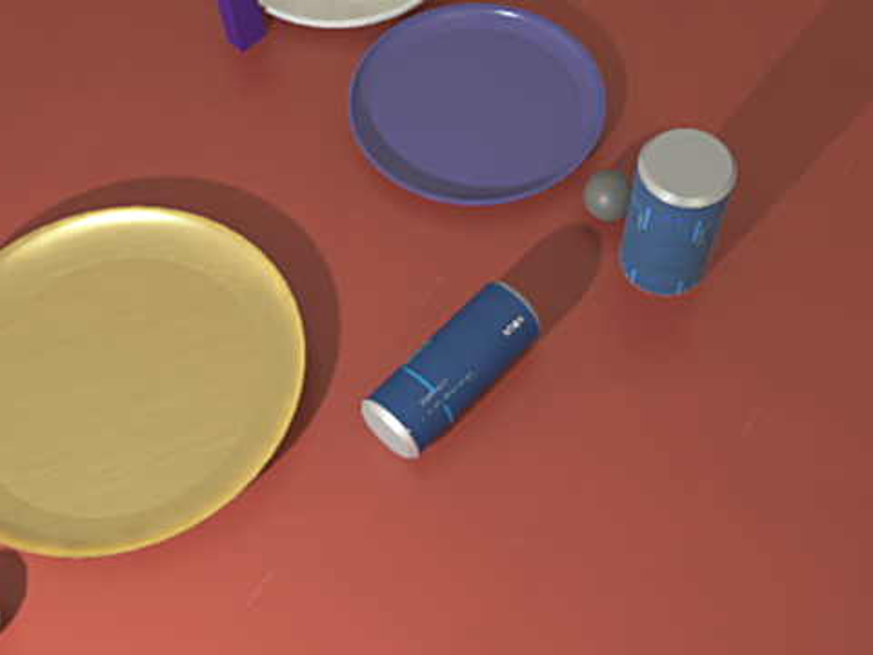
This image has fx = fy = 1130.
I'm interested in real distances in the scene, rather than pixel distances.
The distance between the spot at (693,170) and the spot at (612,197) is 4.1 inches.
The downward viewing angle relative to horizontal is 61°.
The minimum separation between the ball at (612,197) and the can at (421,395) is 4.2 inches.
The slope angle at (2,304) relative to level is 21°.
